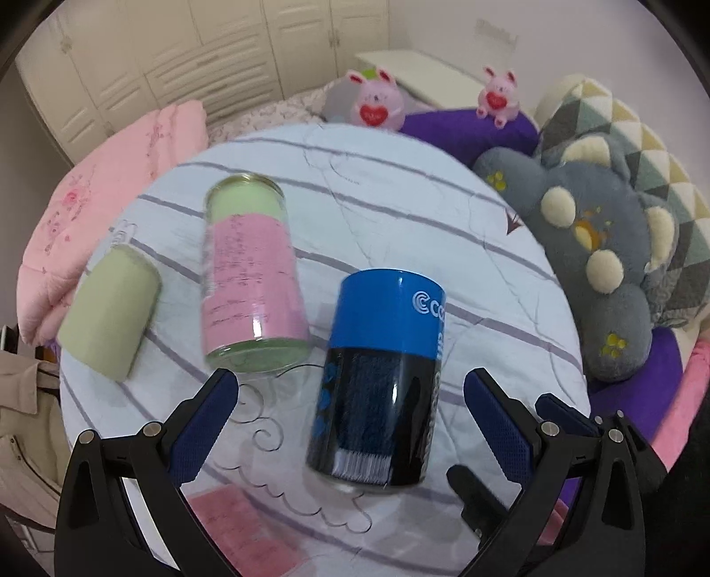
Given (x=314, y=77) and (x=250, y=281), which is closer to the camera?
(x=250, y=281)

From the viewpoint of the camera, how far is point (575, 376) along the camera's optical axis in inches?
6.22

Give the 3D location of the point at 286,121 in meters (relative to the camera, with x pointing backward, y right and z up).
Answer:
(-1.059, -0.289, 0.787)

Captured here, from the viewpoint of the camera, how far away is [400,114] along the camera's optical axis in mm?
465

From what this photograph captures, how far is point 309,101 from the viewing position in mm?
1135

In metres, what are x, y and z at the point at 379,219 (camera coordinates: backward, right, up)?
(-0.229, 0.026, 0.063)

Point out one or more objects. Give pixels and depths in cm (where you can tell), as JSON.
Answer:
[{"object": "folded pink quilt", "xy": [116, 177]}, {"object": "round striped table", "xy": [443, 231], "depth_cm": 21.9}, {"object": "pink cup", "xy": [239, 528]}, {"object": "grey plush pillow", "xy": [608, 257]}, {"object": "green cup", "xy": [111, 315]}]

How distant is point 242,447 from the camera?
0.157 m

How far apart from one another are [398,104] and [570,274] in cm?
52.3

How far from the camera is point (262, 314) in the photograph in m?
0.135

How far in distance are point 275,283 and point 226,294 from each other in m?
0.029

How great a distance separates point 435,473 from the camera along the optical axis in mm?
142

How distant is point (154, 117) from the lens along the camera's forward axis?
33.52 inches

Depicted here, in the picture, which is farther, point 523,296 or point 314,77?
point 314,77

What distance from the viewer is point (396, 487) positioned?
0.098 metres

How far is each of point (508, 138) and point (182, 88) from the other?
178.2 centimetres

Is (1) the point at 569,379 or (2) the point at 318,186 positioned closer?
(1) the point at 569,379

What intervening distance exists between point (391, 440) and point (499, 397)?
1.98 inches
